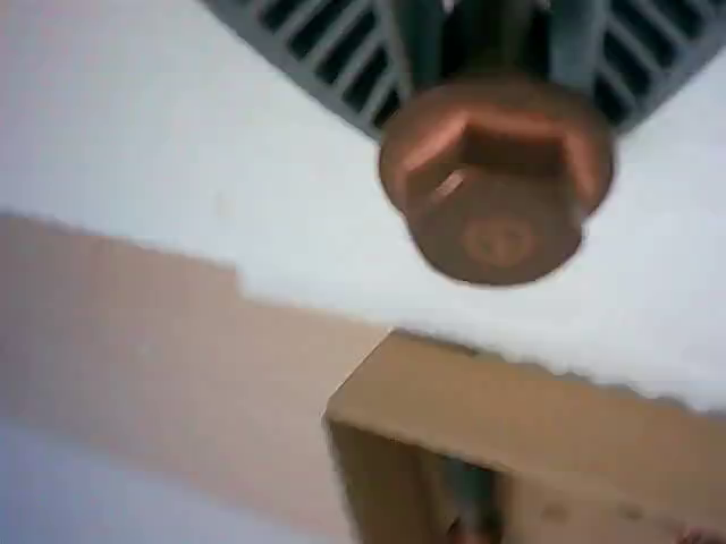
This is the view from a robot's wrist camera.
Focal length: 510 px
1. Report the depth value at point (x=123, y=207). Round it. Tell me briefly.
The distance between the lens and point (x=123, y=207) is 28 cm.
